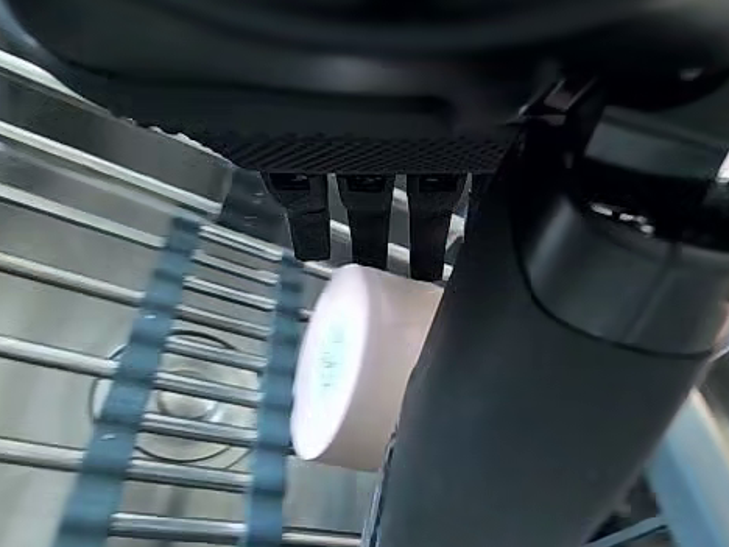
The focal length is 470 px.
[INFO] the surface at 503,108 vs the surface at 438,167 farther: surface at 438,167
[INFO] the surface at 461,541 distance from lens (m): 0.079
[INFO] the surface at 335,385 z-depth (m): 0.136
